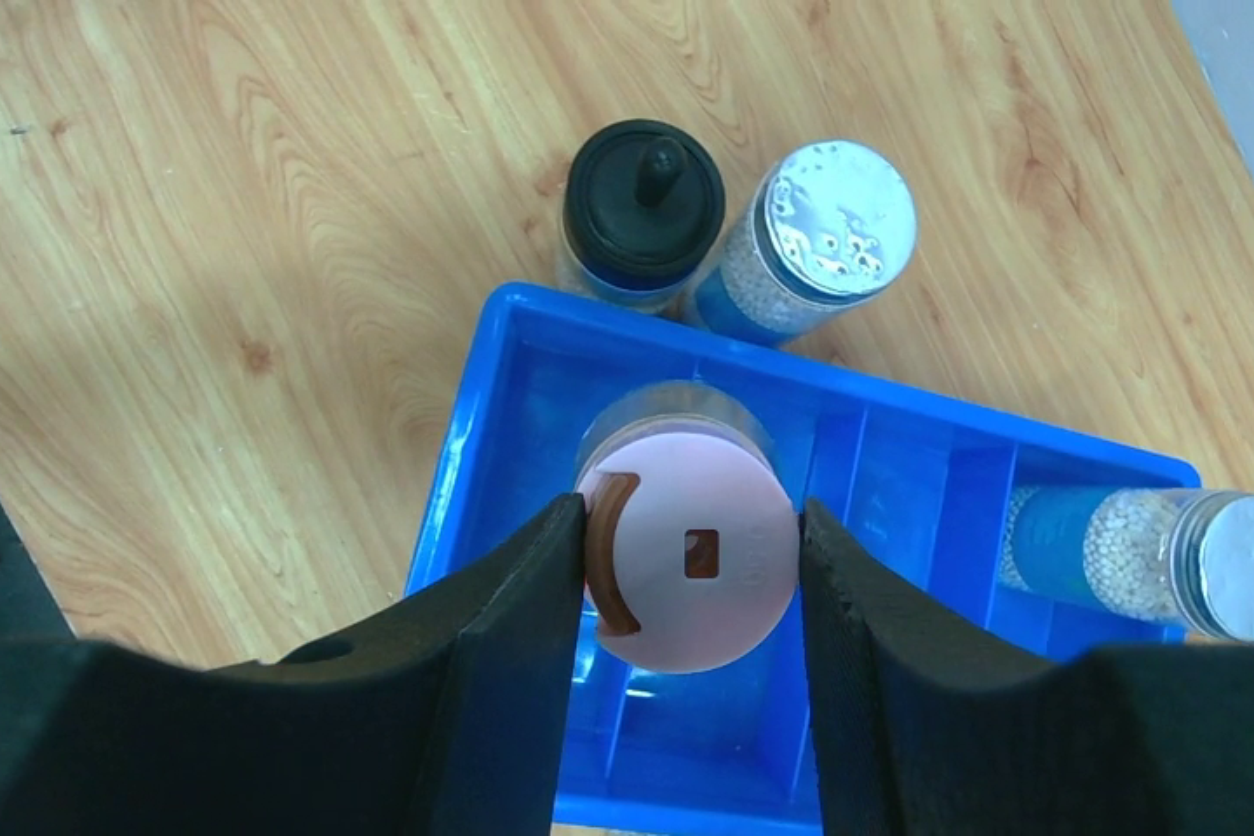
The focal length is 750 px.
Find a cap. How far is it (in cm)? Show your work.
Position in the image: (647, 195)
Edge pixels: (643, 121), (643, 289)
Apparent size = 289 - 121 = 168 px
Physical size: about 6.4 cm
Depth = focal length * physical size / apparent size = 750 * 6.4 / 168 = 28.6 cm
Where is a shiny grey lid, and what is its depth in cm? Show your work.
Position in the image: (836, 195)
Edge pixels: (783, 160), (898, 274)
Apparent size = sqrt((898 - 783)^2 + (274 - 160)^2) = 162 px
Physical size: about 5.6 cm
Depth = focal length * physical size / apparent size = 750 * 5.6 / 162 = 25.9 cm
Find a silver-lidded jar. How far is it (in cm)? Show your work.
Position in the image: (821, 239)
Edge pixels: (745, 211), (868, 299)
Apparent size = sqrt((868 - 745)^2 + (299 - 211)^2) = 151 px
Physical size: about 5.3 cm
Depth = focal length * physical size / apparent size = 750 * 5.3 / 151 = 26.3 cm
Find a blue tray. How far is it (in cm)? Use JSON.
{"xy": [687, 749], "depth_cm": 37.2}
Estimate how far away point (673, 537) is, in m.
0.141
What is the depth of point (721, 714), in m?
0.381
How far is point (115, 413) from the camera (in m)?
0.331
